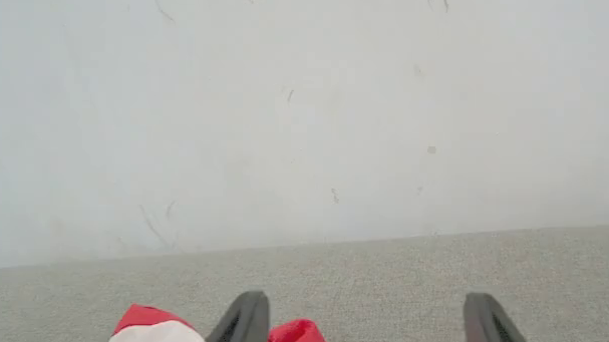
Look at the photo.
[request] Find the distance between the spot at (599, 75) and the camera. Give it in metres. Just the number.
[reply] 0.499
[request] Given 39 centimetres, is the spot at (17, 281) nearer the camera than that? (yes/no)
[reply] No
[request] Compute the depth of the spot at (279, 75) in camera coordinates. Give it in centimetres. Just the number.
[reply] 58.1
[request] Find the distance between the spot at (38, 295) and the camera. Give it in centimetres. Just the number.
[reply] 49.3
